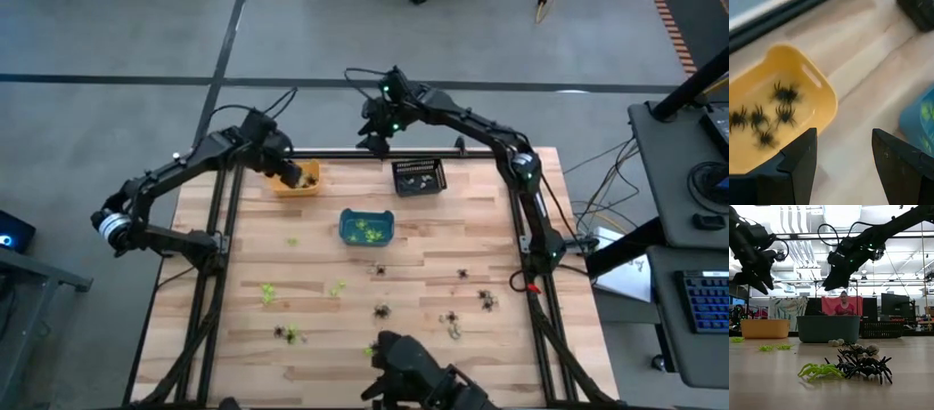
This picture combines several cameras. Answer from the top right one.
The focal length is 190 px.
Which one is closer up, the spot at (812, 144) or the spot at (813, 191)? the spot at (812, 144)
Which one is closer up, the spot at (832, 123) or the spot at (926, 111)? the spot at (832, 123)
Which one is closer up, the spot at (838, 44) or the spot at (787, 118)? the spot at (787, 118)
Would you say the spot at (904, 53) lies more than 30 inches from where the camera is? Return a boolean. false
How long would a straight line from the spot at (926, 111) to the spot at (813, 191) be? approximately 8.7 inches
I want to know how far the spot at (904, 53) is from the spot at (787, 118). approximately 9.1 inches
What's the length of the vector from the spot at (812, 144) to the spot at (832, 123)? approximately 7.0 inches
